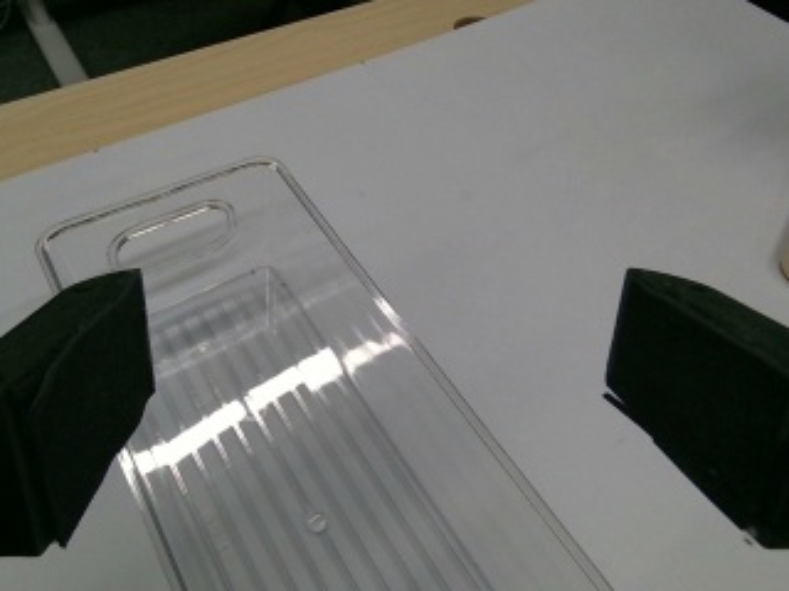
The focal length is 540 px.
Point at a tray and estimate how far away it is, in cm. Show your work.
Pixel: (324, 476)
Opposite edges: (156, 541), (415, 341)
Apparent size = √((415 - 156)² + (541 - 341)²) = 327 px
Real size ≈ 14.4 cm
Distance = focal length · real size / apparent size = 540 · 14.4 / 327 = 23.8 cm
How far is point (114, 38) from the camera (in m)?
1.437
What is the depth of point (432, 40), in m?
0.421
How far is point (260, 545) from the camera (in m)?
0.209
